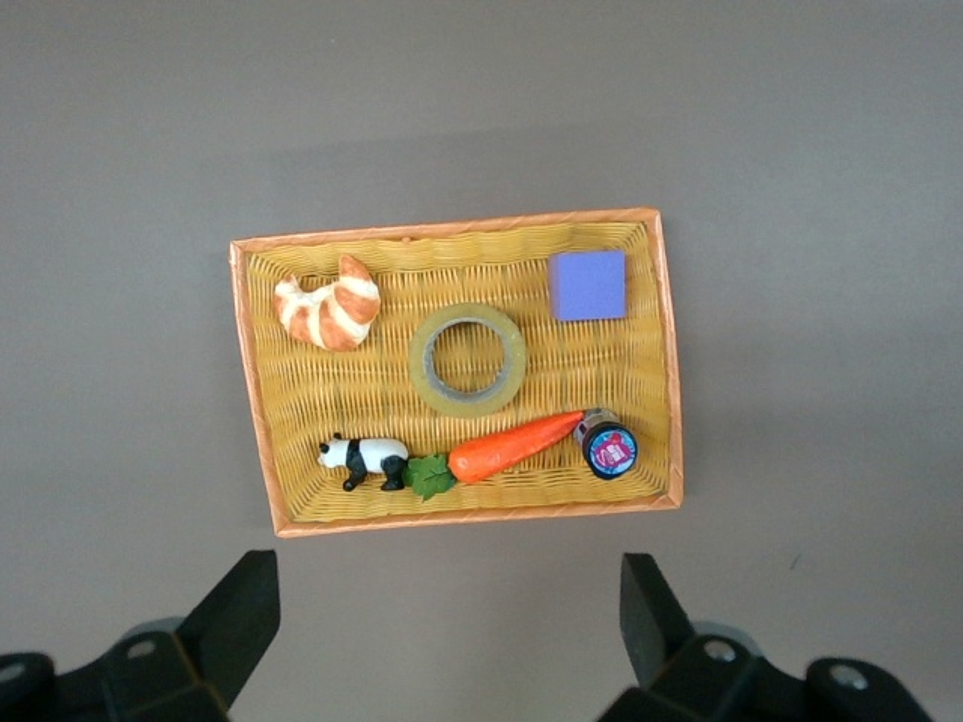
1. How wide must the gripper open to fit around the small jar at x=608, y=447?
~4.7cm.
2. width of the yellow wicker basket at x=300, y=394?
~27.8cm.
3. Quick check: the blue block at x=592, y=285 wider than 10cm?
Nope.
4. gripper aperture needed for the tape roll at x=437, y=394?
~10.8cm.
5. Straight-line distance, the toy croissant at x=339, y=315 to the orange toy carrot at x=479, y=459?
~19.3cm.
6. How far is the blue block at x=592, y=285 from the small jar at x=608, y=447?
~14.6cm.
